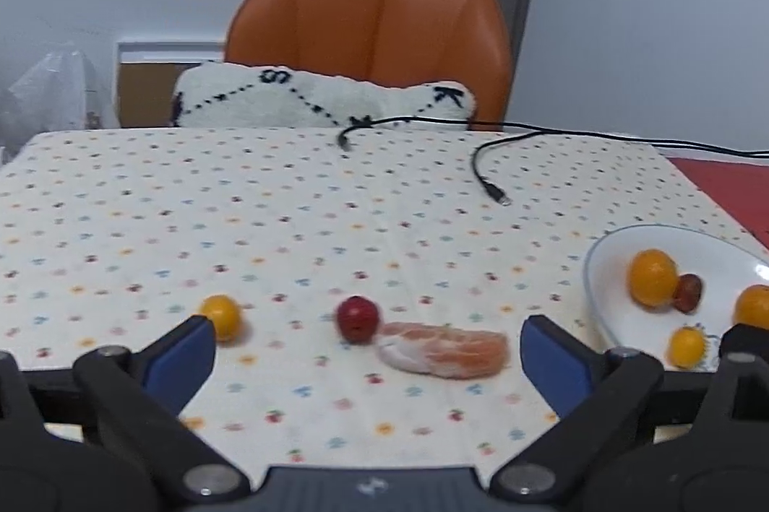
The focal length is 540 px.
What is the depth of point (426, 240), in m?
0.388
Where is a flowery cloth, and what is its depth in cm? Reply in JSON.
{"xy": [105, 235], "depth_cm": 34.0}
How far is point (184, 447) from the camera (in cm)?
6.6
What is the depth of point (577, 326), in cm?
31.8
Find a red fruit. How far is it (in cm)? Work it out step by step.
Pixel: (358, 317)
Opposite edges: (346, 340), (366, 299)
Size in pixels = √((366 - 346)² + (340 - 299)²) = 46 px
True size ≈ 2.5 cm
Depth = focal length × true size / size in pixels = 540 × 2.5 / 46 = 29.3 cm
